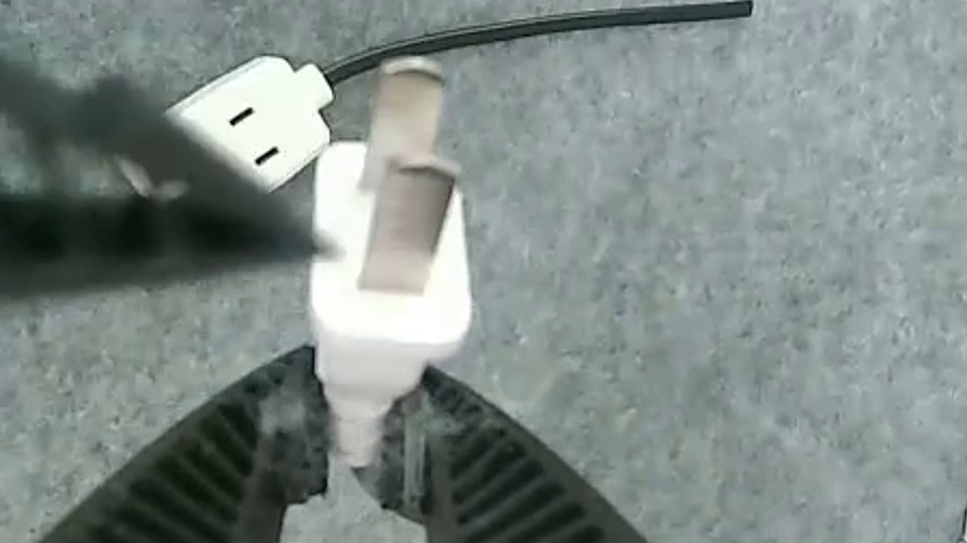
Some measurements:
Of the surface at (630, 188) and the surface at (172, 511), the surface at (630, 188) is lower.
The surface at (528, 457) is 0.172 metres above the table.
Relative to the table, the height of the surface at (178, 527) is 0.175 metres.
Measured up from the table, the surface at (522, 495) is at 0.178 metres.
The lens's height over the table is 0.268 metres.
